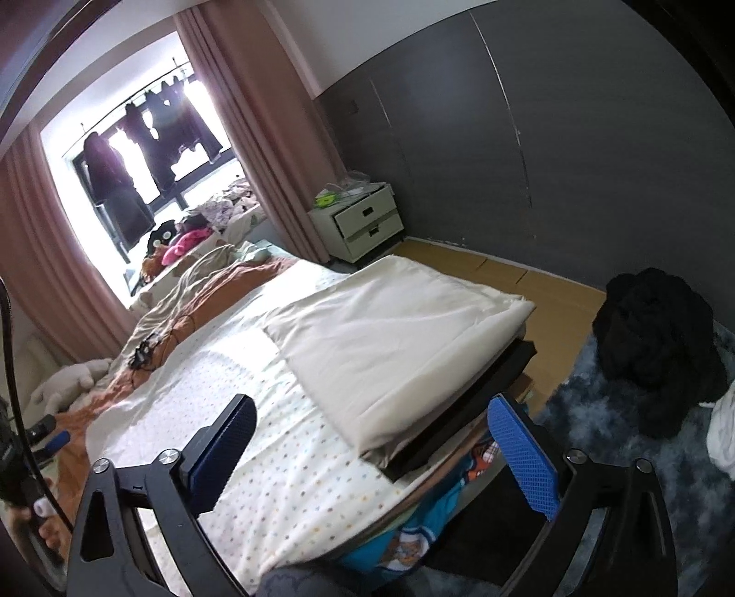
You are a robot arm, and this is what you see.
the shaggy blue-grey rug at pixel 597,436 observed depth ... 0.538m
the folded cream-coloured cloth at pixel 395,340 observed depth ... 0.376m
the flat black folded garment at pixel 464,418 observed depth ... 0.330m
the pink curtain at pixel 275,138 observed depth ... 1.444m
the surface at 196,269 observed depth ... 1.221m
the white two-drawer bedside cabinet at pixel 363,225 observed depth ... 1.591m
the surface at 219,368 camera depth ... 0.727m
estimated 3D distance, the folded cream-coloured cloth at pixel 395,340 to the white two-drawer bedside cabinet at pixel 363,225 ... 1.341m
